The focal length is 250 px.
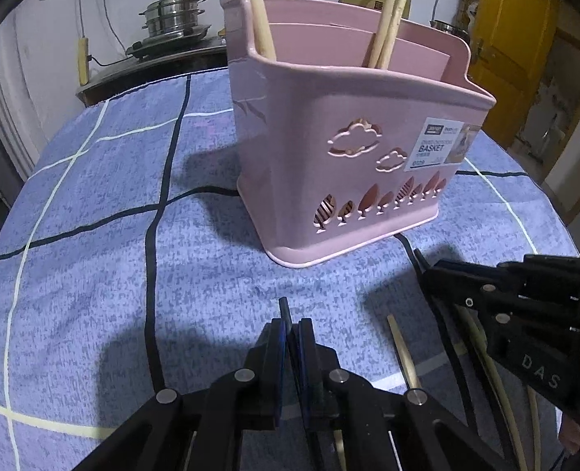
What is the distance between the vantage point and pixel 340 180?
0.359 ft

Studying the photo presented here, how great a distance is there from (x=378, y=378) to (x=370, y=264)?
68 millimetres

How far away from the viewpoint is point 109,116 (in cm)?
28.6

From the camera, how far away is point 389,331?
122 millimetres

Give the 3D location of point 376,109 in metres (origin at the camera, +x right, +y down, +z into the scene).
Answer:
(0.032, -0.048, 0.083)

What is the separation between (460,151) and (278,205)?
12.1 centimetres

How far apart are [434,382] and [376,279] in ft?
0.232

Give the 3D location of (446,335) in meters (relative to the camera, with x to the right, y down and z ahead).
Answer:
(0.094, 0.057, 0.120)

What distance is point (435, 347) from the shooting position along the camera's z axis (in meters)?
0.116

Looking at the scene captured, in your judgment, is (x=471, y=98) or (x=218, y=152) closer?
(x=471, y=98)

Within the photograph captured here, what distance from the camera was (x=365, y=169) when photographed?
0.358 feet

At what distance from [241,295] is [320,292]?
0.043 metres

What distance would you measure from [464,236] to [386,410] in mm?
163

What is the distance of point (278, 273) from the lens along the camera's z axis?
14.1 centimetres

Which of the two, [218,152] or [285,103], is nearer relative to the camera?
[285,103]

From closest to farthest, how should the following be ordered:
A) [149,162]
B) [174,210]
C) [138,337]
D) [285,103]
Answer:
1. [285,103]
2. [138,337]
3. [174,210]
4. [149,162]

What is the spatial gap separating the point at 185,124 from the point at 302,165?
8.71 inches

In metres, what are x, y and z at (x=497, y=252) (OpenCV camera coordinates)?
(0.177, 0.009, 0.160)

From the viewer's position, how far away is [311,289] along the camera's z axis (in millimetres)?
136

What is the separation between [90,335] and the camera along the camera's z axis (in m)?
0.106

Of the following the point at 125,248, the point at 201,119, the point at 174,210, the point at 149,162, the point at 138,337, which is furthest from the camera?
the point at 201,119

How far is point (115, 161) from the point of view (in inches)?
8.26

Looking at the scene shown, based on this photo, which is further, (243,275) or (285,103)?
(243,275)
